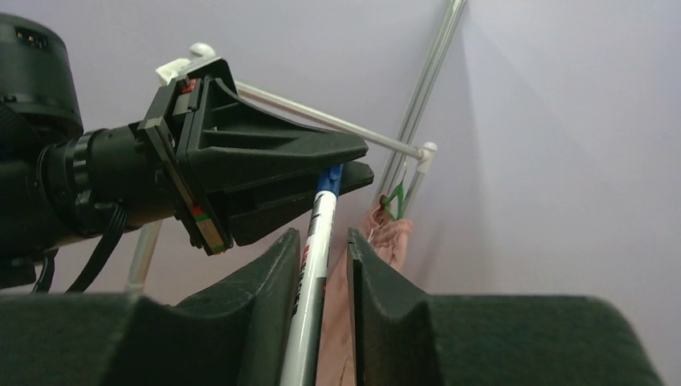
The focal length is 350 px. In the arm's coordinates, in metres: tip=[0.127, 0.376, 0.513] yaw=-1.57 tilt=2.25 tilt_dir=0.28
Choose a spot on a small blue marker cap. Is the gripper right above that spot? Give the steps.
Small blue marker cap: at (329, 178)
Spot straight below the gripper: (323, 236)
Gap right in the image: about -0.006 m
Gap up in the image: about 0.022 m
Image right, in the arm's axes = (cos(yaw), sin(yaw)) = (cos(-1.57), sin(-1.57)) = (0.001, -1.000)
Image up, in the arm's axes = (-sin(yaw), cos(yaw)) = (1.000, 0.001)
Move = gap right * image right + gap up * image up = -0.006 * (0.001, -1.000) + 0.022 * (1.000, 0.001) = (0.022, 0.006) m
New position = tip + move = (0.127, 0.376) + (0.022, 0.006) = (0.149, 0.382) m
Distance to move = sqrt(0.022^2 + 0.006^2) = 0.023 m
Lined up (within 0.02 m)? 0.023 >= 0.02, so no
